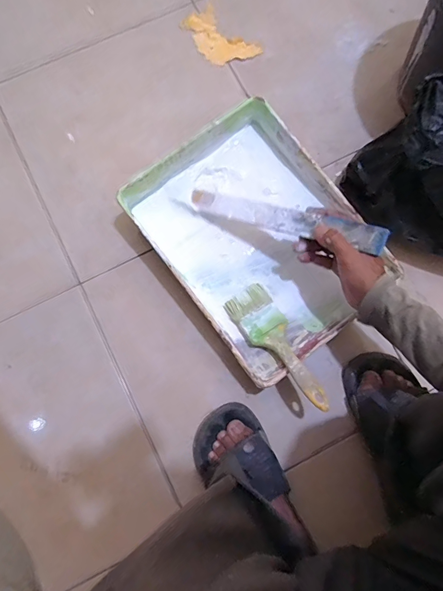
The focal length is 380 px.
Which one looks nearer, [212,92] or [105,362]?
[105,362]

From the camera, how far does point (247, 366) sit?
0.55 metres

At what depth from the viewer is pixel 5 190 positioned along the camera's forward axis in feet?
2.14

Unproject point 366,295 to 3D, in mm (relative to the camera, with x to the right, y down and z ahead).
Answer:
(176, 0, 466)

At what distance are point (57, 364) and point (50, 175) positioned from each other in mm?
316

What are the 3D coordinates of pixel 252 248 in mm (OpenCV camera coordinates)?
(49, -74, 605)

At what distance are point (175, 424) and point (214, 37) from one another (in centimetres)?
68.6

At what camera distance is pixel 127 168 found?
26.38 inches

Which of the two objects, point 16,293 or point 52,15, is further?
point 52,15

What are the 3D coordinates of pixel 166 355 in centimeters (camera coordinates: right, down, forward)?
(-8.8, 9.4, 60.8)

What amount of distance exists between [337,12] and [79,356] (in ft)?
2.63

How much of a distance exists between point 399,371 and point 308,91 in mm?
520

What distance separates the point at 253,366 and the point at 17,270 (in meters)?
0.41

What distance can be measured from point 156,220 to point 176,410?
0.30 metres

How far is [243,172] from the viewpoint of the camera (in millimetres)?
637

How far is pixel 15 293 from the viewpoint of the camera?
2.036 ft

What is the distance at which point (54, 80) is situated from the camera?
697 millimetres

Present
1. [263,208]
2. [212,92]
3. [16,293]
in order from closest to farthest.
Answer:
[263,208] < [16,293] < [212,92]

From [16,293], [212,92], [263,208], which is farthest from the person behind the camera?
[212,92]

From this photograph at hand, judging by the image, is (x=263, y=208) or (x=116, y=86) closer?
(x=263, y=208)

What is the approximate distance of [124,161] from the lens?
67.2cm

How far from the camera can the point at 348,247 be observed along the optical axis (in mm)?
473

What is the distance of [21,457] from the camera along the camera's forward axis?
0.56 meters
